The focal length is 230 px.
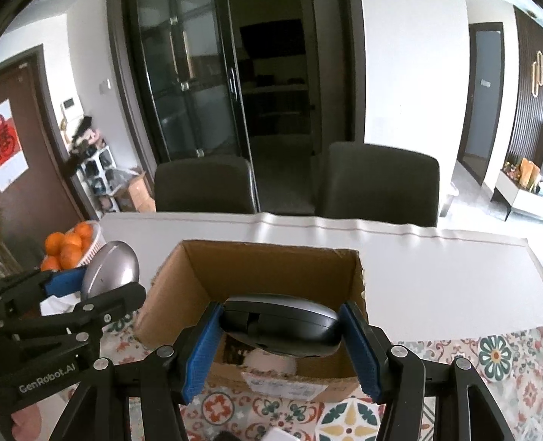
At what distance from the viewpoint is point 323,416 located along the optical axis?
225 millimetres

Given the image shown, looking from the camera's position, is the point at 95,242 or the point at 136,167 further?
the point at 136,167

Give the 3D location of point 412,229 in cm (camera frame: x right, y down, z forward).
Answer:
(33.5, 1.4, 48.6)

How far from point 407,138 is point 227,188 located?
107.9cm

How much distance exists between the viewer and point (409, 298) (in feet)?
1.157

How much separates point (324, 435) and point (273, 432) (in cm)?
7.1

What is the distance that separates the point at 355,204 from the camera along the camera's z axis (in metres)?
0.693

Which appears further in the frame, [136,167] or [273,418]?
[136,167]

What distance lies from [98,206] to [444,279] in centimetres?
237.4

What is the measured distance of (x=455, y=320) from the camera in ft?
0.960

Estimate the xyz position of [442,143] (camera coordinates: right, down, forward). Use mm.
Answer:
(989, -486, 1061)

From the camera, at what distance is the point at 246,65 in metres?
2.609

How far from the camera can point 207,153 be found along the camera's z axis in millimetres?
1640

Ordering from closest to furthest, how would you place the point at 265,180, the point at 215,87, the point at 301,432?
the point at 301,432 < the point at 215,87 < the point at 265,180

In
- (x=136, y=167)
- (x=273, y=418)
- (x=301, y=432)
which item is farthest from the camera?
(x=136, y=167)

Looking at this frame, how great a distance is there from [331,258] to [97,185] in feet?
6.808

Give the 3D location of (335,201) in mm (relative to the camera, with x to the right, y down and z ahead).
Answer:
(200, -60, 715)

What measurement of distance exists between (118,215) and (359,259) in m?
0.814

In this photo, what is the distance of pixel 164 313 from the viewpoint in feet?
0.844

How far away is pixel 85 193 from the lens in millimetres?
1605

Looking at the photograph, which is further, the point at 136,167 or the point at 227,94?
the point at 136,167

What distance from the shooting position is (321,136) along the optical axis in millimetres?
1481

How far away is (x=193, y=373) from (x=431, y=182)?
0.747 meters
